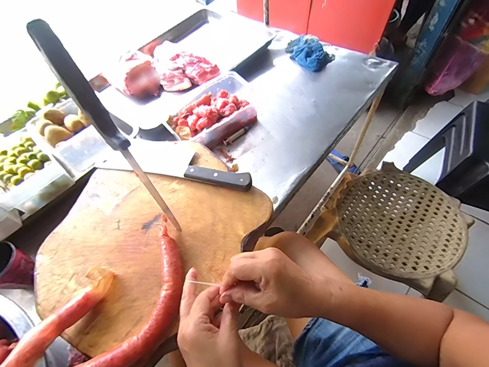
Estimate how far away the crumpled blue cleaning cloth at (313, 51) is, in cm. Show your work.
Endpoints: (292, 40), (321, 70)
Real span ≈ 14.6 cm
Span in pixels = √((321 - 292)² + (70 - 40)²) = 42 px
Focal length ≈ 240 px
Distance from the camera = focal length × real span / span in pixels = 240 × 14.6 / 42 = 83.4 cm
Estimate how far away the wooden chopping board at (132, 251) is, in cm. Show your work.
Endpoints: (221, 187), (86, 355)
Real span ≈ 39.7 cm
Span in pixels = √((221 - 86)² + (355 - 187)²) = 216 px
Distance from the camera = focal length × real span / span in pixels = 240 × 39.7 / 216 = 44.1 cm
